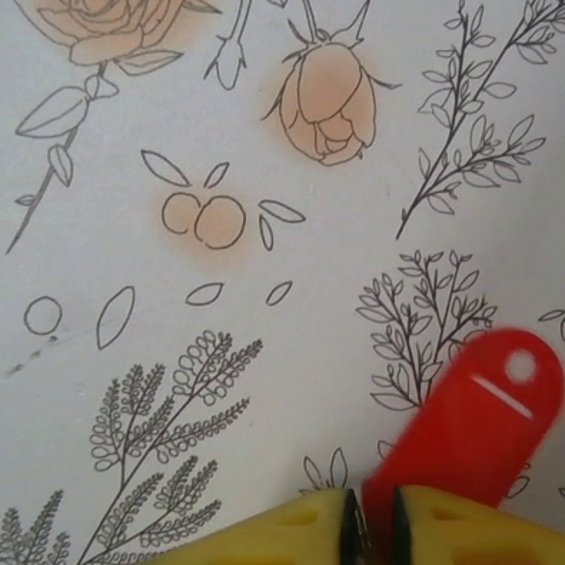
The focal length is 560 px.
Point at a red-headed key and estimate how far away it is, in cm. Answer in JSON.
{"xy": [482, 422], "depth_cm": 9.6}
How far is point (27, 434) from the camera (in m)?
0.091
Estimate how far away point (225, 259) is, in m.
0.092
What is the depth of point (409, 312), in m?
0.096
